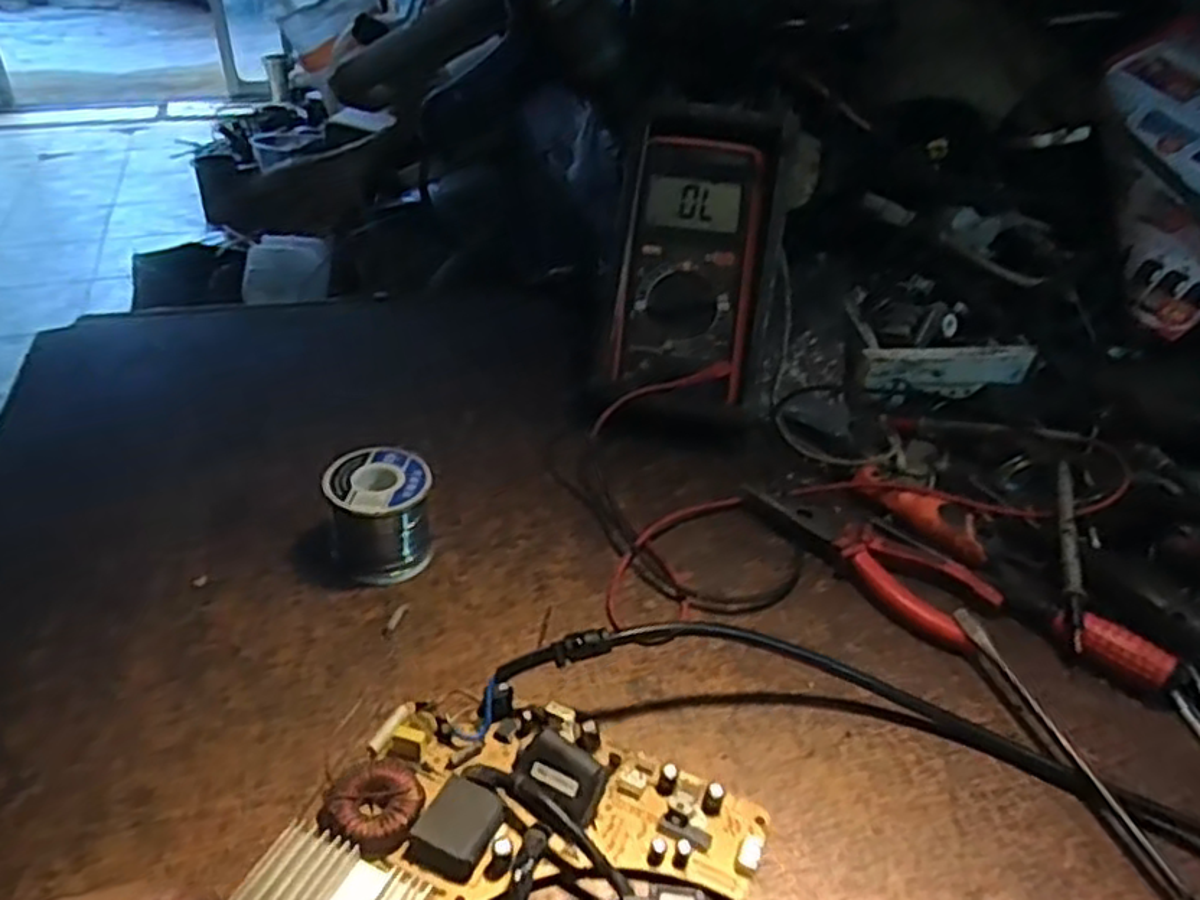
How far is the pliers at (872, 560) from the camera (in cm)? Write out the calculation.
Edges: (746, 497), (953, 616)
Actual size across the line of sight: about 13.4 cm
Size in pixels = sqrt((953 - 746)^2 + (616 - 497)^2) = 239 px
Focal length: about 870 px
Depth = focal length * actual size / size in pixels = 870 * 13.4 / 239 = 48.8 cm
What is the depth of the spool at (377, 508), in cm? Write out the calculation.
Edges: (377, 445), (377, 586)
Actual size across the line of sight: about 7.2 cm
Size in pixels = 586 - 445 = 141 px
Depth = focal length * actual size / size in pixels = 870 * 7.2 / 141 = 44.4 cm
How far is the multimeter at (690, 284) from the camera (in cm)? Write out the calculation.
Edges: (720, 106), (671, 417)
Actual size across the line of sight: about 20.8 cm
Size in pixels = sqrt((720 - 671)^2 + (417 - 106)^2) = 315 px
Depth = focal length * actual size / size in pixels = 870 * 20.8 / 315 = 57.4 cm
